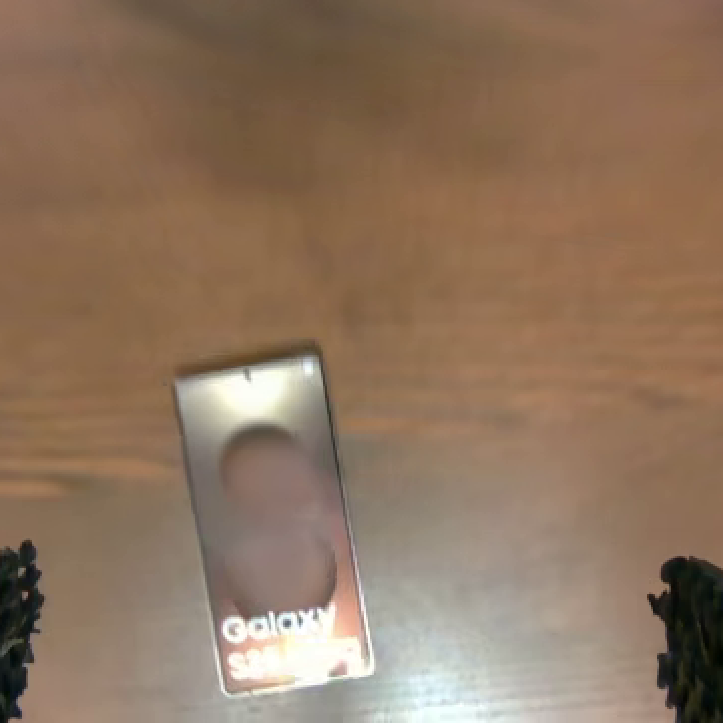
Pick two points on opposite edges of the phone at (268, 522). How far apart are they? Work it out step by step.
True span ≈ 7.6 cm
Opposite edges: (199, 534), (346, 510)
Span in pixels = √((346 - 199)² + (534 - 510)²) = 149 px
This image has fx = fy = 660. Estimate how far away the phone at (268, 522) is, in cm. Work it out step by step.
Distance = focal length · true span / span in pixels = 660 · 7.6 / 149 = 33.7 cm
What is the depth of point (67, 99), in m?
0.33
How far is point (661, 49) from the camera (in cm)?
35.3
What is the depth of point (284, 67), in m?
0.34
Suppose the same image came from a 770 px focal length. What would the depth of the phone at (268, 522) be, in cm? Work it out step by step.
Distance = focal length · true span / span in pixels = 770 · 7.6 / 149 = 39.3 cm
